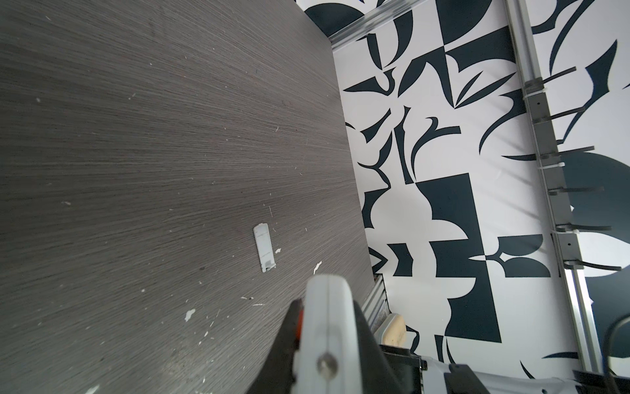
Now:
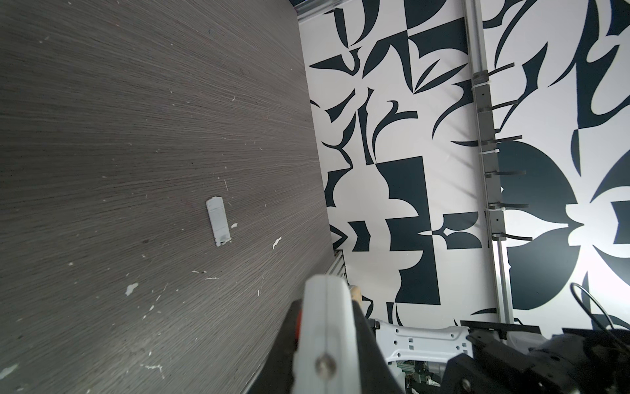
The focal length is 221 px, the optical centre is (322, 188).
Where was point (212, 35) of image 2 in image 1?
[258, 73]
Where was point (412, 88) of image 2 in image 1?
[453, 103]
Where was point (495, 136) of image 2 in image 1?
[558, 148]
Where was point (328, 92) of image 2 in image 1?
[362, 113]
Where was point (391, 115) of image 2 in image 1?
[431, 132]
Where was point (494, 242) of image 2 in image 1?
[567, 271]
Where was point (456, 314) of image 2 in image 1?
[523, 355]
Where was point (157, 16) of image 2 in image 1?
[215, 64]
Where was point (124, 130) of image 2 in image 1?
[187, 166]
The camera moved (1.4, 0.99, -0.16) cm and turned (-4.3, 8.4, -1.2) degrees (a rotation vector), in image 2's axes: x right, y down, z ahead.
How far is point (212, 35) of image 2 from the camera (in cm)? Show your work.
Same point in image 1: (258, 73)
Lens distortion: small, but non-square pixels can throw off triangulation
Depth ≈ 33.2 cm
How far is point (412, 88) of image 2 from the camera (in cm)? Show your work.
Same point in image 1: (453, 103)
Lens distortion: small, but non-square pixels can throw off triangulation
Depth ≈ 61.7 cm
